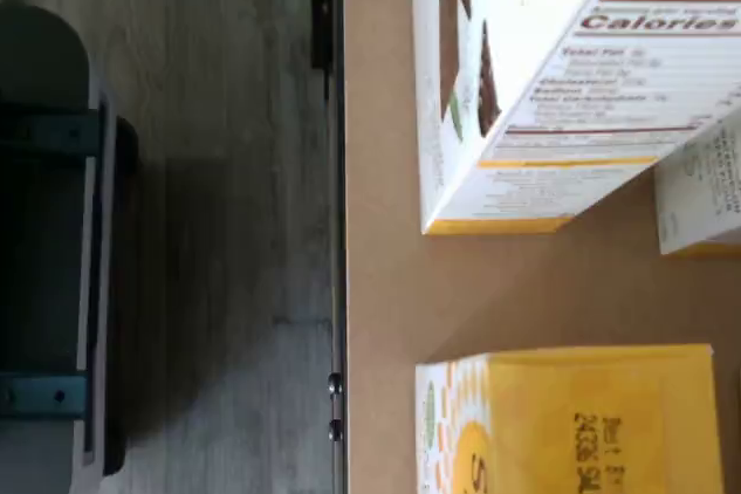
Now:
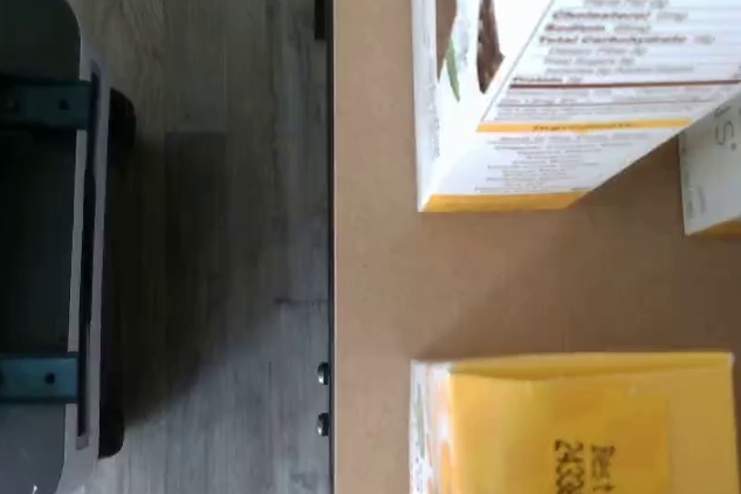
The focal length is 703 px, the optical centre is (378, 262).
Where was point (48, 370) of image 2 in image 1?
[58, 388]
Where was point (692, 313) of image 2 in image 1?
[668, 325]
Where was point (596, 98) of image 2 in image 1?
[576, 141]
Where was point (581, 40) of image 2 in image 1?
[562, 99]
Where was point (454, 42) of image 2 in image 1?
[457, 93]
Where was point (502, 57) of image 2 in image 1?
[499, 111]
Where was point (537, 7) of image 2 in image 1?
[527, 75]
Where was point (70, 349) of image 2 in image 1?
[79, 367]
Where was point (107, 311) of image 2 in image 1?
[111, 332]
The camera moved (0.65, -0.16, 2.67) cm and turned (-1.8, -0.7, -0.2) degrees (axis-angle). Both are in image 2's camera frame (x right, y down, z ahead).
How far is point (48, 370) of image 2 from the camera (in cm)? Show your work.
Match in image 1: (58, 388)
Lens distortion: small
Without the rotation = (58, 388) rotated by (1.8, 0.7, 0.2) degrees = (70, 364)
Shift in x = 70 − 48 = 22 px
Pixels from centre = 70 − 378 = -308 px
Depth = (focal length × move right − pixels from centre × move ahead) / shift = (703 × 0.65 − (-308) × 2.67) / 22 = (456.95 − (-822.36)) / 22 = 1279.31 / 22 = 58.2 cm
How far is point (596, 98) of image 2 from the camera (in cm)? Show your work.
Match in image 1: (576, 141)
Lens distortion: small
Without the rotation = (576, 141) rotated by (1.8, 0.7, 0.2) degrees = (587, 118)
Shift in y = 118 − 98 = 20 px
Pixels from centre = 118 − 262 = -144 px
Depth = (focal length × move down − pixels from centre × move ahead) / shift = (703 × (-0.16) − (-144) × 2.67) / 20 = (-112.48 − (-384.48)) / 20 = 272 / 20 = 13.6 cm
